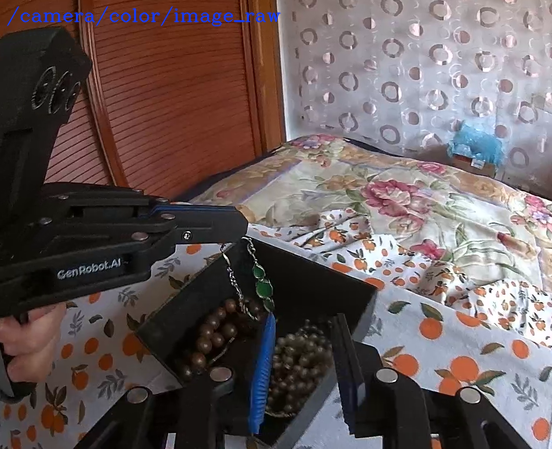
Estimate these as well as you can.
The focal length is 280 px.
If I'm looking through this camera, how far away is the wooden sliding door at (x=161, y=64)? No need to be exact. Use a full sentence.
The range from the camera to the wooden sliding door at (x=161, y=64) is 31 inches.

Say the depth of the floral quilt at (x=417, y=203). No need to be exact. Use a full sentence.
The camera sees the floral quilt at (x=417, y=203) at a depth of 35 inches.

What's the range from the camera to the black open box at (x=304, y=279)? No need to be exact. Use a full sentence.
Measured from the camera, the black open box at (x=304, y=279) is 8 inches away.

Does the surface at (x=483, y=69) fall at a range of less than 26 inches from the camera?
Nope.

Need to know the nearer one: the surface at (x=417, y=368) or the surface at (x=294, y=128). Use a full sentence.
When the surface at (x=417, y=368) and the surface at (x=294, y=128) are compared by distance to the camera, the closer is the surface at (x=417, y=368).

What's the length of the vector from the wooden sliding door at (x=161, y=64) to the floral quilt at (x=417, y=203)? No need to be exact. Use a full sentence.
The Euclidean distance from the wooden sliding door at (x=161, y=64) to the floral quilt at (x=417, y=203) measures 40 inches.

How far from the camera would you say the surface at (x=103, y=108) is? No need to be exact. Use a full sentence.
The distance from the camera to the surface at (x=103, y=108) is 27 inches.

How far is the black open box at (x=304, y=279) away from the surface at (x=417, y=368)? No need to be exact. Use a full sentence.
distance from the black open box at (x=304, y=279) to the surface at (x=417, y=368) is roughly 5 inches

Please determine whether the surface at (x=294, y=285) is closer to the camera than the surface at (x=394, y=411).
Nope.

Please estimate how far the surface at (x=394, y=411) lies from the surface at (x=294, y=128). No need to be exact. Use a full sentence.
The estimated distance from the surface at (x=294, y=128) to the surface at (x=394, y=411) is 94 inches.

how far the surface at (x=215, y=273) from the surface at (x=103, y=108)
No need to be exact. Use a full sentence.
The Euclidean distance from the surface at (x=215, y=273) to the surface at (x=103, y=108) measures 31 inches.

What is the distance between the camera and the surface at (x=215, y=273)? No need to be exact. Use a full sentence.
The surface at (x=215, y=273) sits 9 inches from the camera.

